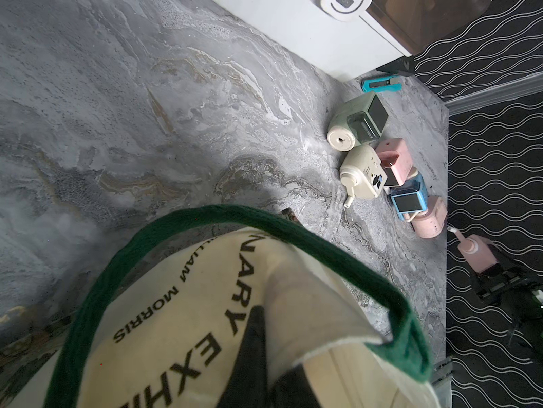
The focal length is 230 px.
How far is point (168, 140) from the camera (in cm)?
26.2
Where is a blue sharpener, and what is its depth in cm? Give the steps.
Location: (408, 194)
Endpoints: (404, 182), (417, 211)
Size in the image = sqrt((417 - 404)^2 + (211 - 182)^2) = 32 px
Actual size: about 6.3 cm
Depth = focal length * actual size / size in the image = 230 * 6.3 / 32 = 45.3 cm
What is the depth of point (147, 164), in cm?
24.9
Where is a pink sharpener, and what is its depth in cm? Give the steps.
Location: (392, 150)
Endpoints: (389, 139), (401, 185)
Size in the image = sqrt((401 - 389)^2 + (185 - 139)^2) = 48 px
Actual size: about 9.3 cm
Depth = focal length * actual size / size in the image = 230 * 9.3 / 48 = 44.6 cm
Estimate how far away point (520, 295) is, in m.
0.469
